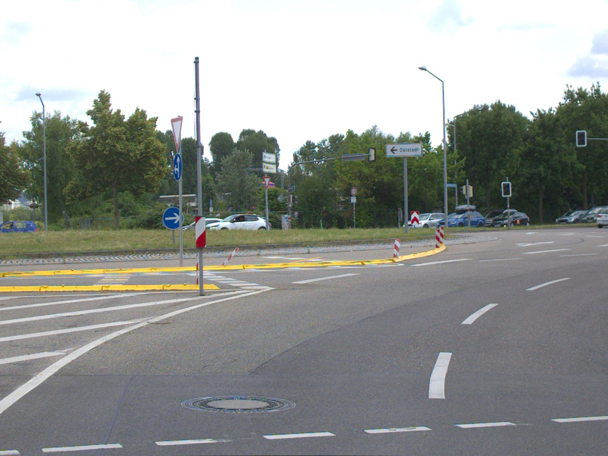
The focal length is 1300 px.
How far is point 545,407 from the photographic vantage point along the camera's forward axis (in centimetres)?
974

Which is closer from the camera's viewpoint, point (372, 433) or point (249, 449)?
point (249, 449)

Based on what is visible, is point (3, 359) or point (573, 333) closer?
point (3, 359)

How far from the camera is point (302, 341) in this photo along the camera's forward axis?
14.4 meters

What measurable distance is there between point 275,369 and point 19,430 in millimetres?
3791

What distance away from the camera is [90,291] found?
21165 millimetres

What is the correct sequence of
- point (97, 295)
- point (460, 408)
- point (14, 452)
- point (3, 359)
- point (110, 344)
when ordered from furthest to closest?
point (97, 295) → point (110, 344) → point (3, 359) → point (460, 408) → point (14, 452)

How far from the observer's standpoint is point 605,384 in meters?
11.1

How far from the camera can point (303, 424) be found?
892 cm

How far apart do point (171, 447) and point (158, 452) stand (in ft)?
0.38

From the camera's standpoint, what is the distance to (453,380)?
36.6 ft

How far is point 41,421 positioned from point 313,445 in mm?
1996

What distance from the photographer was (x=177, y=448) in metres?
8.02

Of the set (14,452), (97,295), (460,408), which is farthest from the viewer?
(97,295)

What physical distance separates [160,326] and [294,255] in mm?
16726

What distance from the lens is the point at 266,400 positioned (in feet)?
32.7

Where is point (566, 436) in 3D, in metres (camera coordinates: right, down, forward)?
(1.73, 1.36, 8.60)

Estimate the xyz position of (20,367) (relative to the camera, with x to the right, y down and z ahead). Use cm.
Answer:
(-257, 126, 1180)

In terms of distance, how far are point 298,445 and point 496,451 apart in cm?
122

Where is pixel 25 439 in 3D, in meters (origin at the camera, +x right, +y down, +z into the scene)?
(-1.78, 1.34, 8.28)

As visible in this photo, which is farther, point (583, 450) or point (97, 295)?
point (97, 295)

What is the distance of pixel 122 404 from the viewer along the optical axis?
9.70 metres

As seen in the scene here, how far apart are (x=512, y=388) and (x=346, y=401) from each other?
1.54m
